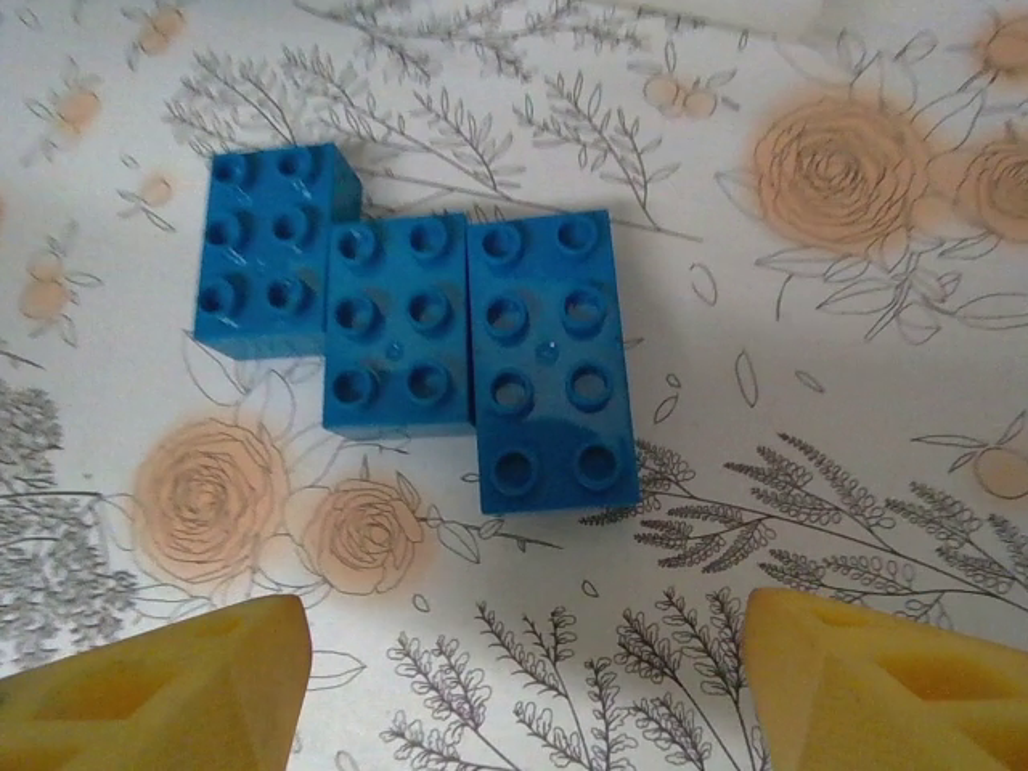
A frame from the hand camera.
- Is the width of the blue brick near [548, 354] smaller than 2 centimeters? Reply YES or NO.
- NO.
- Looking through the camera, how would the blue lego near [397, 370] have to move, left/right, up/down and forward/back, to end up at the blue brick near [548, 354]? In centimetres, please.
- Right 3.2 centimeters, then up 0.3 centimeters, then back 0.3 centimeters.
